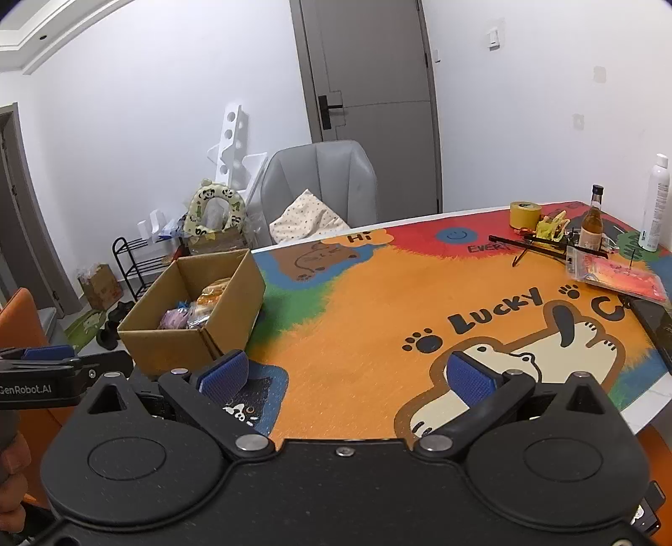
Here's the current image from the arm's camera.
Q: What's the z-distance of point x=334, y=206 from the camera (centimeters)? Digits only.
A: 128.9
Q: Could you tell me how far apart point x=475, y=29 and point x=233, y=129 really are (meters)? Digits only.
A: 1.550
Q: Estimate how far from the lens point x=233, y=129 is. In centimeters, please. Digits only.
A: 176.9
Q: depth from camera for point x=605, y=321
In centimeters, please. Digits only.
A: 35.8
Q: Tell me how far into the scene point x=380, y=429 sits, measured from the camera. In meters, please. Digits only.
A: 0.302
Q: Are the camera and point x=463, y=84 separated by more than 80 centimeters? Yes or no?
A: yes
